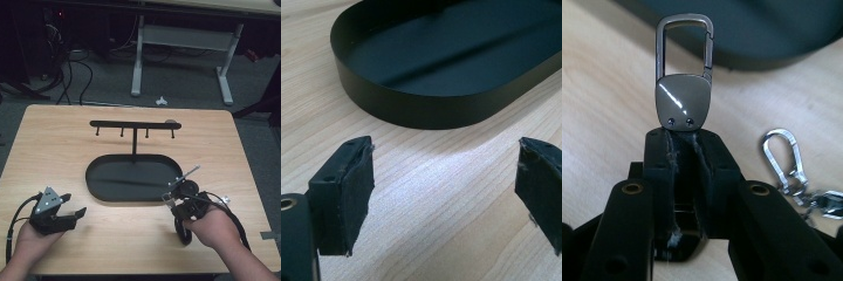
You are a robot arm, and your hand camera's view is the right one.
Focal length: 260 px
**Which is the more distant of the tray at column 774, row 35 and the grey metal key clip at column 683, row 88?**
the tray

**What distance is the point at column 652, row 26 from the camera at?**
around 171 millimeters

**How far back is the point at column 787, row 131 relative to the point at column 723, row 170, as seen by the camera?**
around 104 millimeters

